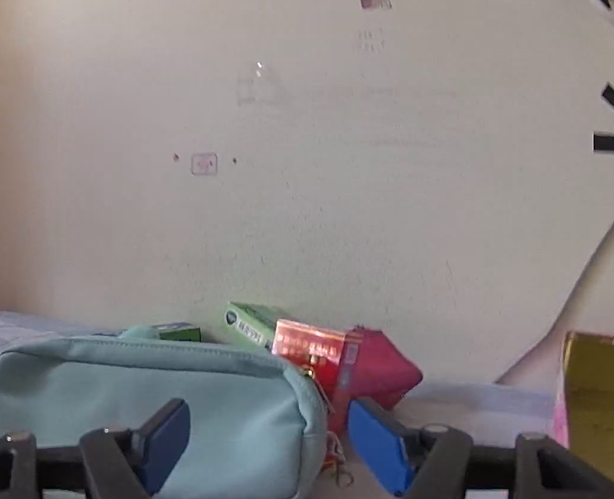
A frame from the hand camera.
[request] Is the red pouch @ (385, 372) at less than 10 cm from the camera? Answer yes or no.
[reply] No
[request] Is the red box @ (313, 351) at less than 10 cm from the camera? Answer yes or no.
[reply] No
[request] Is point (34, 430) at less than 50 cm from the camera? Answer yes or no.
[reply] Yes
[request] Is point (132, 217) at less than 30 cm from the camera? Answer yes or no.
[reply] No
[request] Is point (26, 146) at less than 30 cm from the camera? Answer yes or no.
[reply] No
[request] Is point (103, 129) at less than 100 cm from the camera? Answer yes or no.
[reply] Yes
